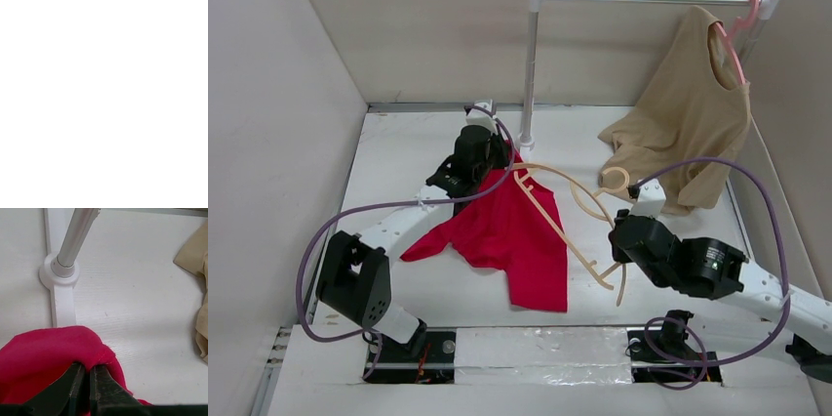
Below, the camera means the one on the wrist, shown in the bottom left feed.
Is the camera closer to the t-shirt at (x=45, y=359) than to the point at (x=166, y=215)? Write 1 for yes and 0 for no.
1

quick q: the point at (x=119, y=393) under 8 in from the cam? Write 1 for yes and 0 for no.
1

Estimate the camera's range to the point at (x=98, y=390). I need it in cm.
8.9 cm

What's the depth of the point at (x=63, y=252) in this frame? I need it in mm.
335 mm

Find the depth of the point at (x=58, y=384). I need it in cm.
9.6 cm

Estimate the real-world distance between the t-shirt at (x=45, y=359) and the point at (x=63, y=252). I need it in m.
0.215 m

